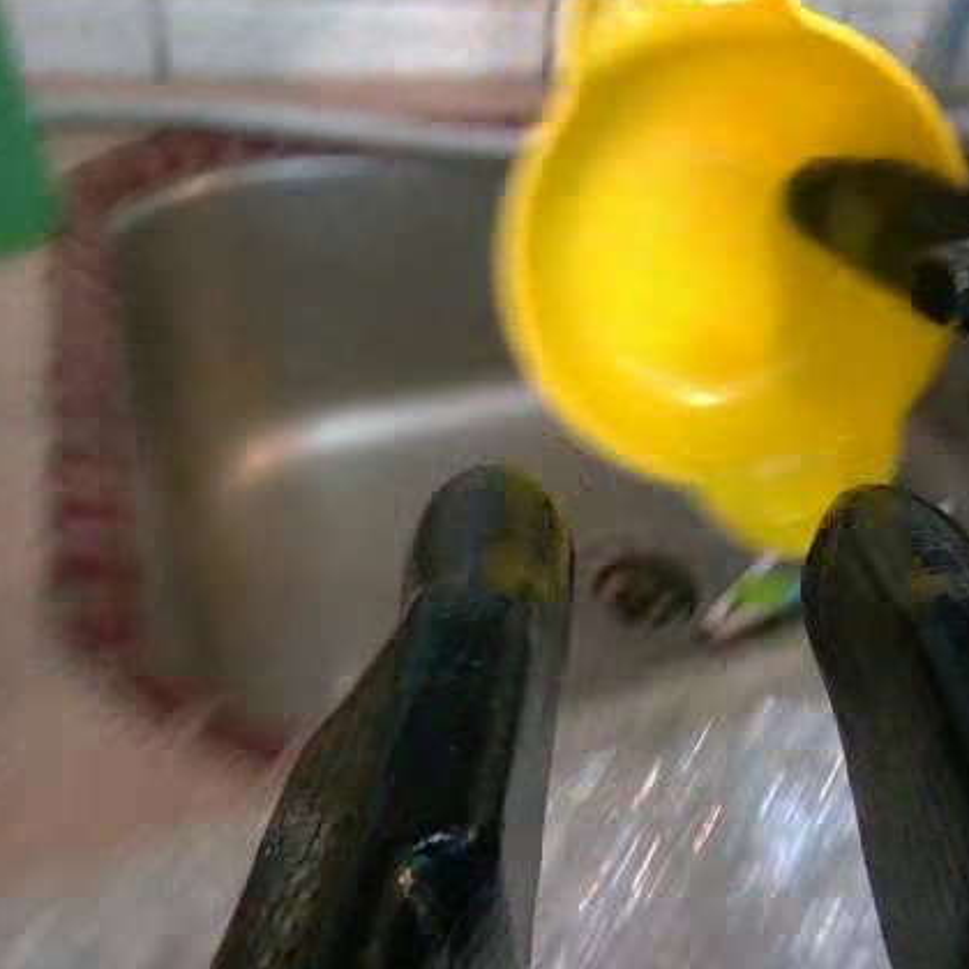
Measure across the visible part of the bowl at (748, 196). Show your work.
Actual size: about 10.9 cm
Opposite edges: (657, 478), (810, 8)
Apparent size = sqrt((810 - 657)^2 + (478 - 8)^2) = 494 px
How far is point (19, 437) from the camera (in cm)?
21.9
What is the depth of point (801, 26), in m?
0.19
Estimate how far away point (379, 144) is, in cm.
40.1
